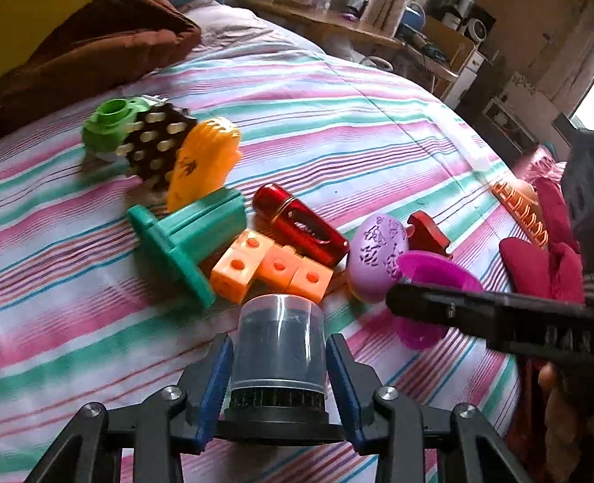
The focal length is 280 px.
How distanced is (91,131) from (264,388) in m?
0.238

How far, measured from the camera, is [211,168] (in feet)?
0.519

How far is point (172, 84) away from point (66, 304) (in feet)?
0.970

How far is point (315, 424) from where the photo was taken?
0.077m

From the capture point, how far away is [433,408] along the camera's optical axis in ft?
0.226

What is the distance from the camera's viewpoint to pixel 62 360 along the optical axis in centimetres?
10.9

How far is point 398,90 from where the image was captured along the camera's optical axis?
1.576 feet

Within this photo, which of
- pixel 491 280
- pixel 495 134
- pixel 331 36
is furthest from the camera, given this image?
pixel 495 134

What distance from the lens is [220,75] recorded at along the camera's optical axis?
32.7cm

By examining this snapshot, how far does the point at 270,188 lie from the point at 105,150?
0.151 metres

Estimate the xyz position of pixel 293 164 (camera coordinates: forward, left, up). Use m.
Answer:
(0.257, 0.003, 0.073)

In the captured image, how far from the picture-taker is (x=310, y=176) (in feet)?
0.836

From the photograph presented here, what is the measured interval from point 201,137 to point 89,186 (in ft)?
0.396

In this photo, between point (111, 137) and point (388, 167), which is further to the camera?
point (388, 167)

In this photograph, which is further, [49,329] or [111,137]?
[111,137]

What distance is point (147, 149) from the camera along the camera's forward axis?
0.173 metres

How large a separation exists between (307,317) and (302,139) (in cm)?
22.2

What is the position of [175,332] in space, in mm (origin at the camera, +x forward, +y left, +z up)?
(145, 71, -53)

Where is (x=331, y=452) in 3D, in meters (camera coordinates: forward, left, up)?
(0.127, -0.022, -0.122)

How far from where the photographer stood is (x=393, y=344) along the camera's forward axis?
0.588ft

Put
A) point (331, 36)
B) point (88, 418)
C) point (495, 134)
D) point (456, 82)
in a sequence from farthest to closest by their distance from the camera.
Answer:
point (495, 134)
point (456, 82)
point (331, 36)
point (88, 418)

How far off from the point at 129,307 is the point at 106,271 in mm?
32

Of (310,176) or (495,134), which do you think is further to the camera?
(495,134)
